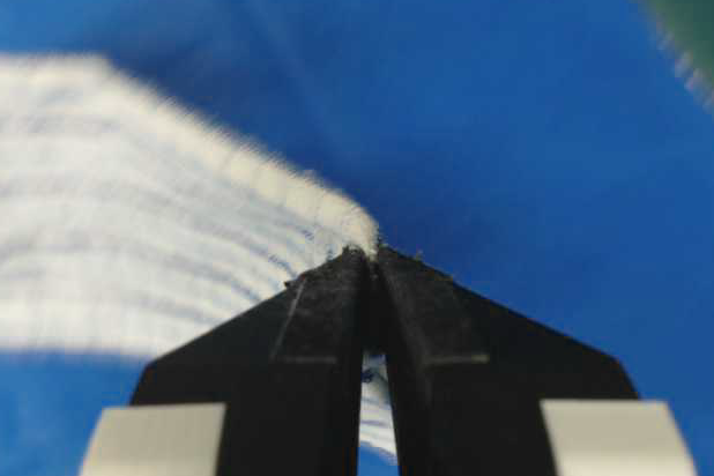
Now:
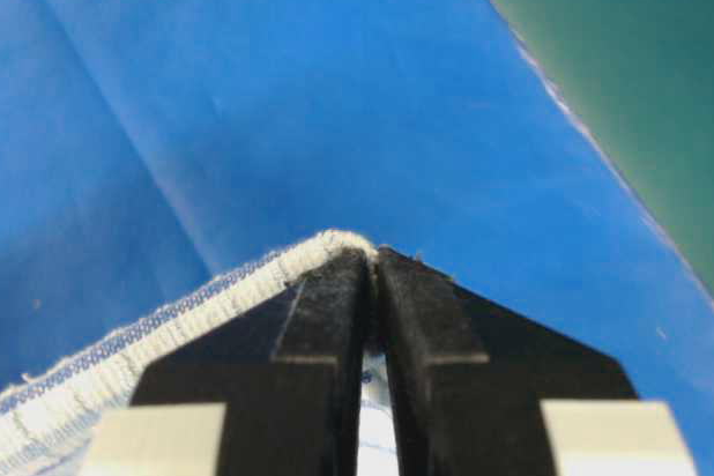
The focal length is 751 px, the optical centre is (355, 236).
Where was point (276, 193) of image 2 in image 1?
[424, 157]
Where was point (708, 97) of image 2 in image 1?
out of view
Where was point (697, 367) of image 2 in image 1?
out of view
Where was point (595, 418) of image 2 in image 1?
on the gripper
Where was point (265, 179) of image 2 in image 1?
[414, 145]
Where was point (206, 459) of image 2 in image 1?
on the gripper
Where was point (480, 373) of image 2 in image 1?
on the gripper
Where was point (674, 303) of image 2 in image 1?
out of view
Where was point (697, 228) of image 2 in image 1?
out of view
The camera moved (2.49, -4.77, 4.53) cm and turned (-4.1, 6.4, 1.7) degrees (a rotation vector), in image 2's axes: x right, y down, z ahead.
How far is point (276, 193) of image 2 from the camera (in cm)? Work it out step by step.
Same point in image 1: (424, 157)
Lens distortion: small
Without the rotation = (424, 157) rotated by (4.1, -6.4, -1.7) degrees = (337, 102)
Disparity in y = 102 - 193 = -91 px
Pixels from centre = 102 - 236 = -134 px
Depth = (focal length · move down - pixels from centre · move ahead) / disparity = (751 · (-4.77) - (-134) · 4.53) / (-91) = (-3582.27 - (-607.02)) / (-91) = -2975.25 / (-91) = 32.7 cm
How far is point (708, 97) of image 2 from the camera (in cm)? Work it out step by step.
Same point in image 1: out of view, so can't triangulate
Depth by eye ≈ 34.5 cm
